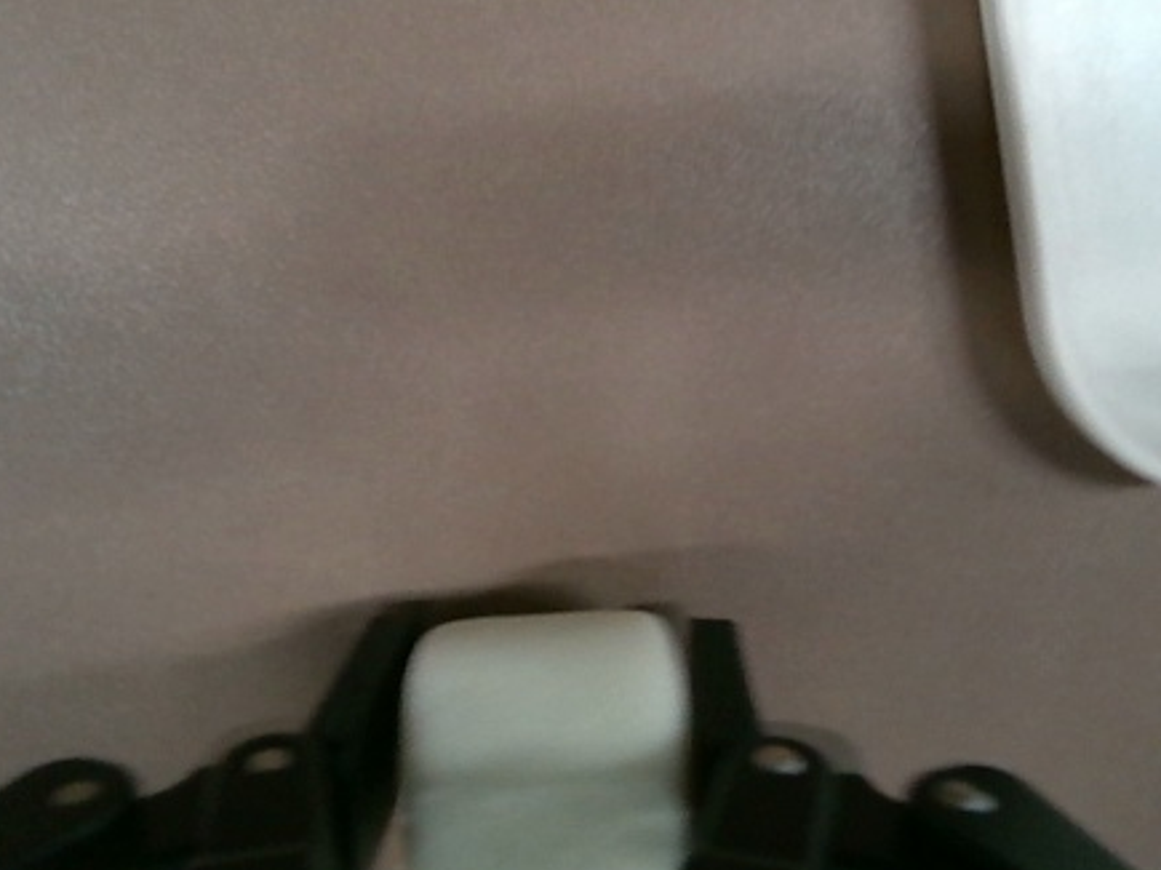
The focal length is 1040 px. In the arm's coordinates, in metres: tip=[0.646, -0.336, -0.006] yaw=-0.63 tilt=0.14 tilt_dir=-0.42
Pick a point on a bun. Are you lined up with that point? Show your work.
Bun: pixel (545, 727)
Where the gripper would land: (549, 714)
Gap right in the picture ~ -0.003 m
Gap up in the picture ~ 0.016 m
Picture right, in the arm's axes = (cos(yaw), sin(yaw)) = (cos(-0.63), sin(-0.63)) = (0.808, -0.589)
Picture up, in the arm's axes = (-sin(yaw), cos(yaw)) = (0.589, 0.808)
Move = gap right * picture right + gap up * picture up = -0.003 * (0.808, -0.589) + 0.016 * (0.589, 0.808) = (0.007, 0.015) m
Goal = tip + move = (0.646, -0.336) + (0.007, 0.015) = (0.653, -0.321) m
Length of the move = sqrt(0.007**2 + 0.015**2) = 0.017 m
Lined up (within 0.02 m)? 0.017 < 0.02, so yes
